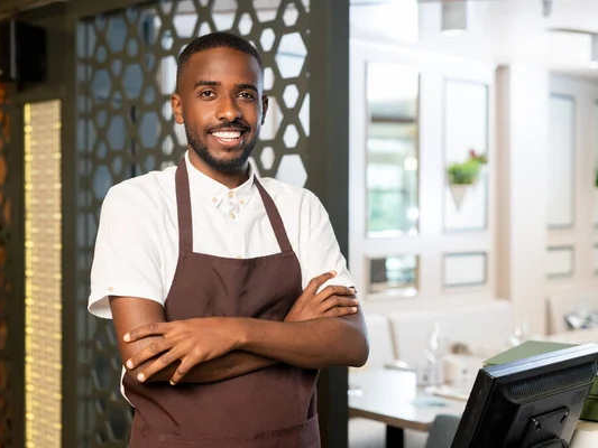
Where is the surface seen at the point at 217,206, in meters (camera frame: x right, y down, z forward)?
(-0.17, -0.04, 1.97)

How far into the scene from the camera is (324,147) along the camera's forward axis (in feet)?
9.68

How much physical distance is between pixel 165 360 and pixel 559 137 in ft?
23.7

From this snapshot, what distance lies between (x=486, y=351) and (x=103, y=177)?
9.86 ft

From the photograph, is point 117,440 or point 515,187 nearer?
point 117,440

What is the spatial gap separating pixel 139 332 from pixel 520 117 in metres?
6.33

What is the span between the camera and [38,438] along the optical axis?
4.35m

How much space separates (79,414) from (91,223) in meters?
0.84

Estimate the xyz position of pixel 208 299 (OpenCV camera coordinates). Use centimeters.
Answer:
(-19, 16, 192)

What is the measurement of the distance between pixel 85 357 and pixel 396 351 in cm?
272

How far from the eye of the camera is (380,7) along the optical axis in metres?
5.18

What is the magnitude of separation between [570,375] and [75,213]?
2765 millimetres

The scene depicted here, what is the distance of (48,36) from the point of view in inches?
167

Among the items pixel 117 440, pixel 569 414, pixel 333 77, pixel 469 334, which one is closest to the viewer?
pixel 569 414

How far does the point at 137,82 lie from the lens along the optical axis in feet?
13.5

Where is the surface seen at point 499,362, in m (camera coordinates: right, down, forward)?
(0.45, 0.31, 2.08)

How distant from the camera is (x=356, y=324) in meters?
1.99

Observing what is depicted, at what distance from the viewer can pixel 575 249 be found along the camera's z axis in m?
8.57

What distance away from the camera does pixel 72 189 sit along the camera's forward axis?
13.3 ft

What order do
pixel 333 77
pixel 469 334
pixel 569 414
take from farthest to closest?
pixel 469 334 → pixel 333 77 → pixel 569 414

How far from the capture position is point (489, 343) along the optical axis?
692cm

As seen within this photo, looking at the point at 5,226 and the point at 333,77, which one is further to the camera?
the point at 5,226

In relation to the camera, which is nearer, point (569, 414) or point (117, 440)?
point (569, 414)
